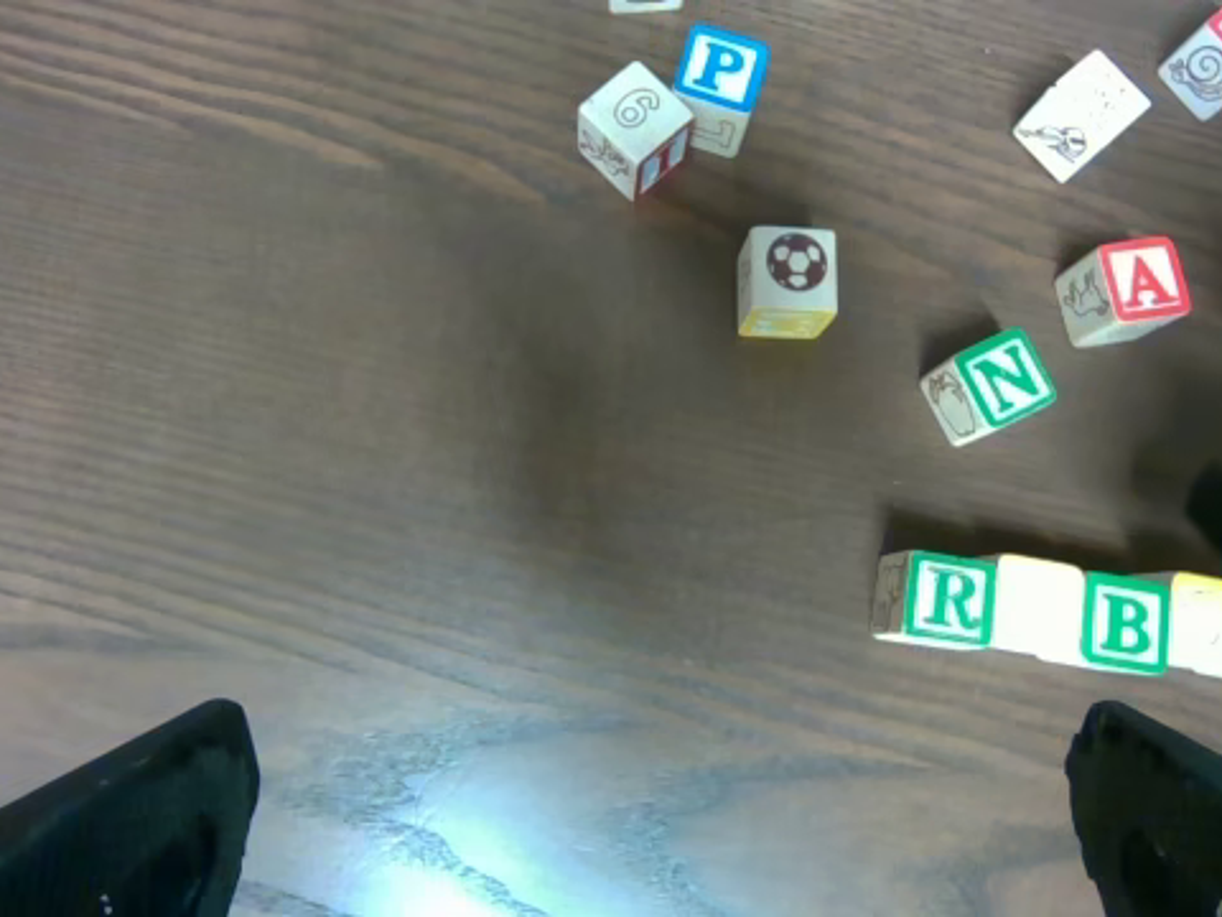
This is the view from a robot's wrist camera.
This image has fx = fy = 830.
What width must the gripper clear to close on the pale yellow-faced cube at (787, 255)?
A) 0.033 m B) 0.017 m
A) 0.033 m

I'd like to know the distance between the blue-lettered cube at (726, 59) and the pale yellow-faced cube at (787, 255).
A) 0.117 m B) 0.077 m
B) 0.077 m

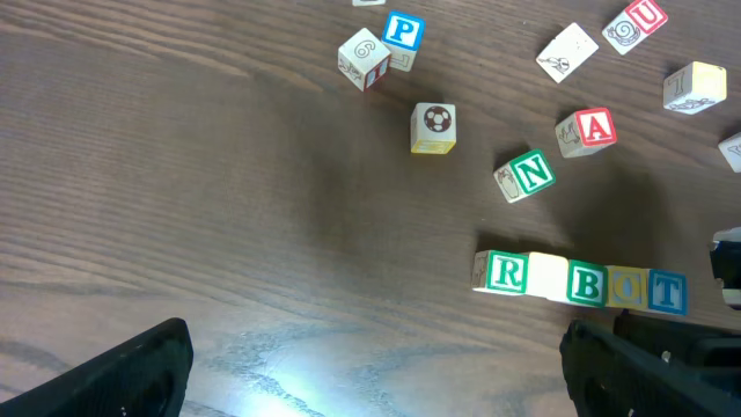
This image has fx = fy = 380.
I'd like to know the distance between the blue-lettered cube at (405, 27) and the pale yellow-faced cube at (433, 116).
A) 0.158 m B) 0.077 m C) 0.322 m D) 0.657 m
B) 0.077 m

